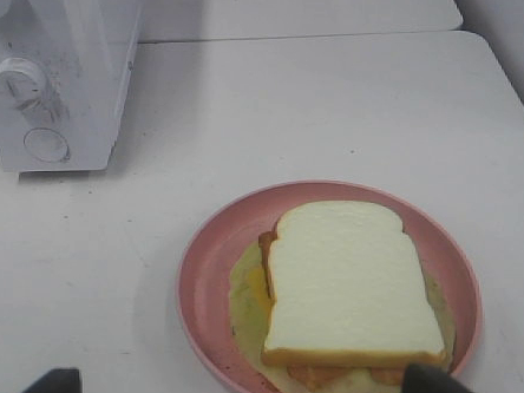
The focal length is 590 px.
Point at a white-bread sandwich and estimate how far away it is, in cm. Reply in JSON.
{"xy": [351, 307], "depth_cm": 37.6}
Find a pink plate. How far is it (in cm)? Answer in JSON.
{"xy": [224, 236], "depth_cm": 46.9}
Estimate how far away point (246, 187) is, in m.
0.528
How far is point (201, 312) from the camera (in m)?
0.430
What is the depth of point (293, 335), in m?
0.365
